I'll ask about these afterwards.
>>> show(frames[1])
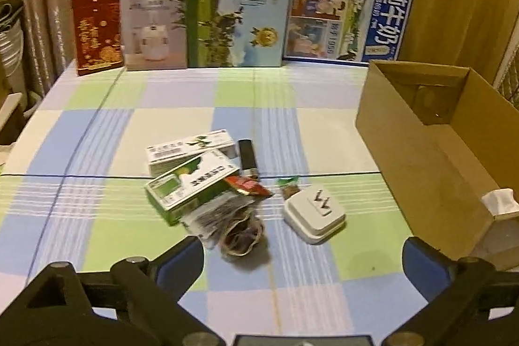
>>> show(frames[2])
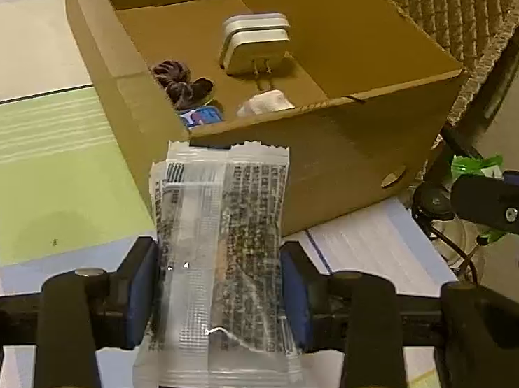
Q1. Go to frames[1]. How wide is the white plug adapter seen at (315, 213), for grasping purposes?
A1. Looks like 2.4 in.

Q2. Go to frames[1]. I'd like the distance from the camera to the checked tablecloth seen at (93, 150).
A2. 18.7 in or so.

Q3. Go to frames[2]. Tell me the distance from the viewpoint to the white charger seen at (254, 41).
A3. About 18.7 in from the camera.

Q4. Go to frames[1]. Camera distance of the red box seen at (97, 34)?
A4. That's 23.4 in.

